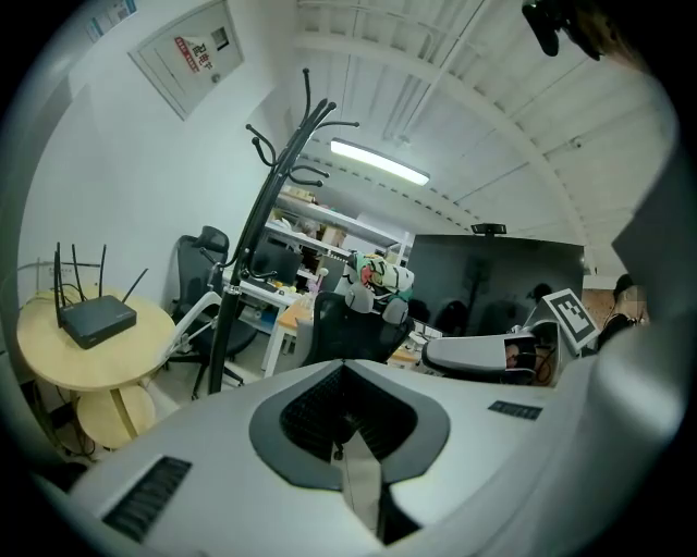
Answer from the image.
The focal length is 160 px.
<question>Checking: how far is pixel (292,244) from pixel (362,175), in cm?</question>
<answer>roughly 179.0 cm</answer>
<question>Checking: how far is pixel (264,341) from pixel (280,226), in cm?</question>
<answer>roughly 153.9 cm</answer>
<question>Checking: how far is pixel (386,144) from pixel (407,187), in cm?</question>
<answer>roughly 96.3 cm</answer>
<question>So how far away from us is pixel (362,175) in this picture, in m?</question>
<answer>roughly 2.734 m</answer>
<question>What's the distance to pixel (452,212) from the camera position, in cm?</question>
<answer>roughly 271.1 cm</answer>
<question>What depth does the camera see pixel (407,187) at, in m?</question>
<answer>roughly 2.604 m</answer>
